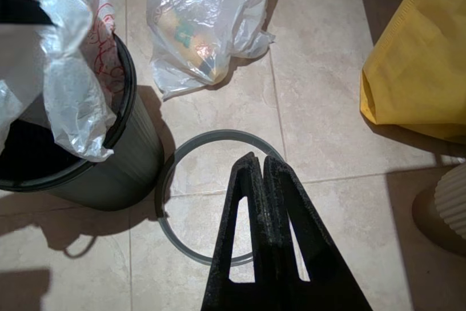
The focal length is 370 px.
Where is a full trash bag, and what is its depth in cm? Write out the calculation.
Location: (199, 27)
Edge pixels: (152, 37), (273, 37)
Size in pixels = 273 - 152 = 121 px
Real size ≈ 23.7 cm
Depth = focal length * real size / size in pixels = 370 * 23.7 / 121 = 72.5 cm
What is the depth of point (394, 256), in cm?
63.1
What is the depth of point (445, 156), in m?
0.67
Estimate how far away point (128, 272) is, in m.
0.65
